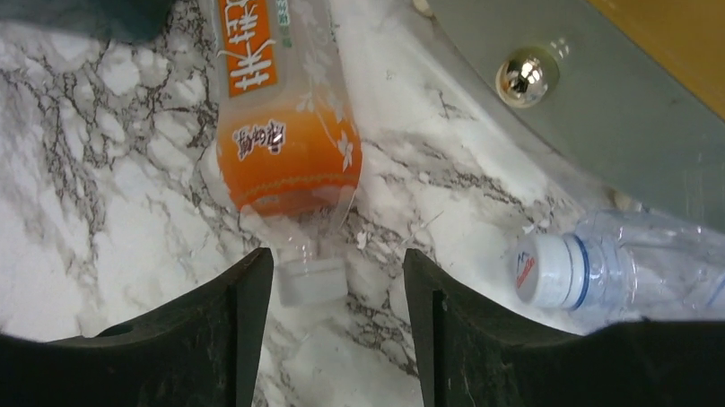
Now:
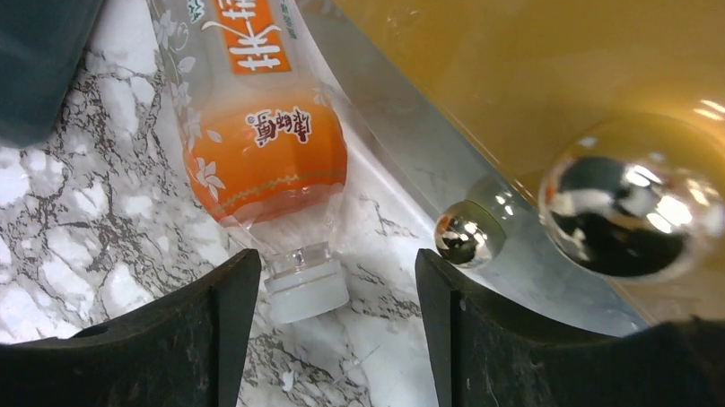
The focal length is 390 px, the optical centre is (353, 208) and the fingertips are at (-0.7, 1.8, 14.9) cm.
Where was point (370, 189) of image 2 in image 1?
[433, 80]
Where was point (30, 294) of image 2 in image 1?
[140, 167]
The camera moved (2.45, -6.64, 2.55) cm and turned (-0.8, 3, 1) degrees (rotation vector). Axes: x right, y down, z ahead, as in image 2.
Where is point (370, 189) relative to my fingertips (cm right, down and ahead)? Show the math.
Match in image 1: (433, 80)
Lens distortion: small
Without the rotation = (433, 80) rotated by (0.8, -3, -1) degrees = (410, 74)
Disparity in y = 74 − 189 = -115 px
Pixels from centre = 74 − 208 = -134 px
Depth = (focal length × move down − pixels from centre × move ahead) ÷ disparity = (390 × (-6.64) − (-134) × 2.55) ÷ (-115) = (-2589.6 − (-341.7)) ÷ (-115) = -2247.9 ÷ (-115) = 19.5 cm
Right of the camera = (x − centre x) × depth ÷ focal length = (370 − 353) × 19.5 ÷ 390 = 0.8 cm
Down from the camera = (y − centre y) × depth ÷ focal length = (189 − 208) × 19.5 ÷ 390 = -0.9 cm
Offset = (right, down, depth) − fingertips = (0.8, -0.9, 19.5) − (-0.7, 1.8, 14.9) = (1.5, -2.7, 4.6) cm
If I closed now, would that point be between the fingertips? no
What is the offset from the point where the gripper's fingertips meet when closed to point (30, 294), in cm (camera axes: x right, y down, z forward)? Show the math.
Match in image 1: (140, 167)
Lens distortion: small
Without the rotation = (140, 167) rotated by (0.8, -3, -1) degrees = (112, 164)
Disparity in y = 164 − 294 = -130 px
Pixels from centre = 164 − 208 = -44 px
Depth = (focal length × move down − pixels from centre × move ahead) ÷ disparity = (390 × (-6.64) − (-44) × 2.55) ÷ (-130) = (-2589.6 − (-112.2)) ÷ (-130) = -2477.4 ÷ (-130) = 19.1 cm
Right of the camera ≈ -16.1 cm
Down from the camera ≈ 4.3 cm
Offset = (right, down, depth) − fingertips = (-16.1, 4.3, 19.1) − (-0.7, 1.8, 14.9) = (-15.4, 2.5, 4.2) cm
If I closed now, would that point be between the fingertips? no
